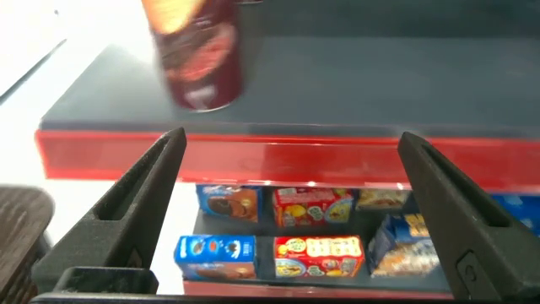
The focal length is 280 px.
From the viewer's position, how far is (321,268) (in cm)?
50.6

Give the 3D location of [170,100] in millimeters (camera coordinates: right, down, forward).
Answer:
(-86, -47, 237)

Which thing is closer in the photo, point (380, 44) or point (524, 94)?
point (524, 94)

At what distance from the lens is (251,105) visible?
0.23 meters

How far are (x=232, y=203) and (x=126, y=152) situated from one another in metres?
0.39

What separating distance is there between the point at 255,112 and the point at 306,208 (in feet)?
1.26

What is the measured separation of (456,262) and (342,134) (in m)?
0.14

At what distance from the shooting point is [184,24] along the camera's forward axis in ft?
0.58

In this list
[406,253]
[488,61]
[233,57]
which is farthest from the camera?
[406,253]

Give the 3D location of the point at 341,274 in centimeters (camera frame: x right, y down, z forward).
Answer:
(13.4, 22.5, 52.0)

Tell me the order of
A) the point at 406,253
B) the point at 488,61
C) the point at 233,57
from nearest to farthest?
the point at 233,57
the point at 488,61
the point at 406,253

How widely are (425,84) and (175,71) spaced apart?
21.1 centimetres

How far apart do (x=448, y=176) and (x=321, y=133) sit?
0.12 m

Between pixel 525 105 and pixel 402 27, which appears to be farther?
pixel 402 27

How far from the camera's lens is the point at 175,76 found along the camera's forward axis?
0.21 meters

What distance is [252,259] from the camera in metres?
0.48

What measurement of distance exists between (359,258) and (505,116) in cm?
34.5

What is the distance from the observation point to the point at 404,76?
250 mm

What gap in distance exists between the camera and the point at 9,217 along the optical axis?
261mm

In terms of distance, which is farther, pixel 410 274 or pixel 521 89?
pixel 410 274

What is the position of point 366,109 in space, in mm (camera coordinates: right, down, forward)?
(78, -37, 223)

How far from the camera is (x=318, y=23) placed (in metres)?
0.32

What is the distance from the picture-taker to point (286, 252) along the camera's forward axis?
48.9cm
